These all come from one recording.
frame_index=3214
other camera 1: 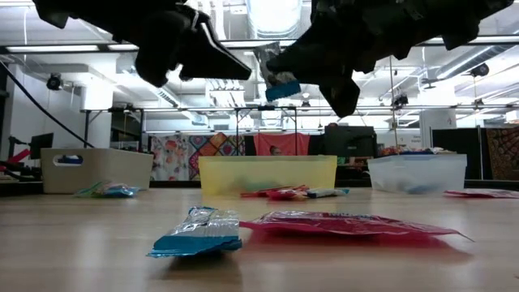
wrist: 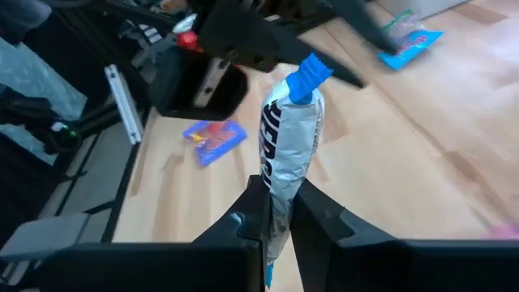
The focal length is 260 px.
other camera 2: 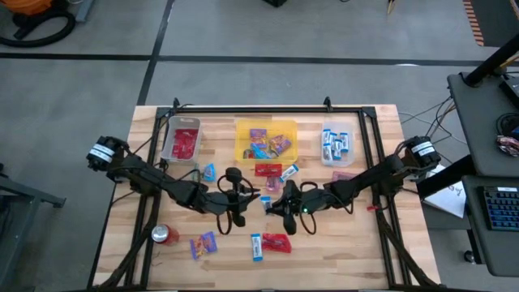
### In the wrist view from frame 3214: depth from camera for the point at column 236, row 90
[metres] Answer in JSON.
{"result_m": 0.191}

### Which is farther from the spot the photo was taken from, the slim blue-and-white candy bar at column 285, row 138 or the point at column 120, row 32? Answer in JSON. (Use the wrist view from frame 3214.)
{"result": "point at column 120, row 32"}

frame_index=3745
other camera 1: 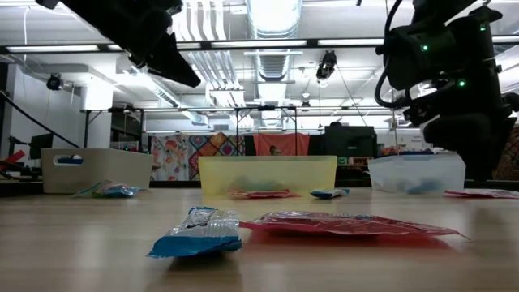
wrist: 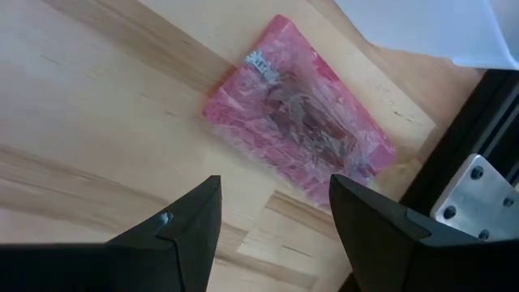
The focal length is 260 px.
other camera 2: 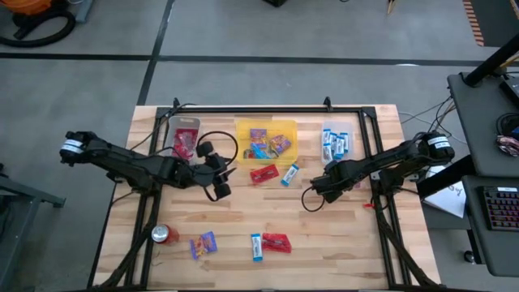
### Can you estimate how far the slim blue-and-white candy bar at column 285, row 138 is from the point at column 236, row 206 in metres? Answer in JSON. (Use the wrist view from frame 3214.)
{"result_m": 0.025}

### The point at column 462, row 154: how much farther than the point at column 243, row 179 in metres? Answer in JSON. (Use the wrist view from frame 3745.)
{"result_m": 0.027}

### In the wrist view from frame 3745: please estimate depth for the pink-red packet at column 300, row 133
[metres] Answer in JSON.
{"result_m": 0.141}

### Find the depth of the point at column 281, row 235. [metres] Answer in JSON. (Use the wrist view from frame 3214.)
{"result_m": 0.094}

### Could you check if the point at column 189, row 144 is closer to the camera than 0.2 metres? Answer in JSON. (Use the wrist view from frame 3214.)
{"result": false}

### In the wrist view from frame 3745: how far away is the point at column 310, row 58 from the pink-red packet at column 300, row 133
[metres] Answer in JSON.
{"result_m": 0.038}

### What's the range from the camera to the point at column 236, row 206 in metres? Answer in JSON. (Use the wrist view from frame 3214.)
{"result_m": 0.078}

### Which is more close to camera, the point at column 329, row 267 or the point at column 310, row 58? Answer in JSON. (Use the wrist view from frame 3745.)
{"result": "point at column 310, row 58"}

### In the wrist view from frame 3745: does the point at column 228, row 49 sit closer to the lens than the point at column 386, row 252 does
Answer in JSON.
{"result": false}

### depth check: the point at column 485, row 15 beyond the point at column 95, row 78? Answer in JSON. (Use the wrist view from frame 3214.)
{"result": false}

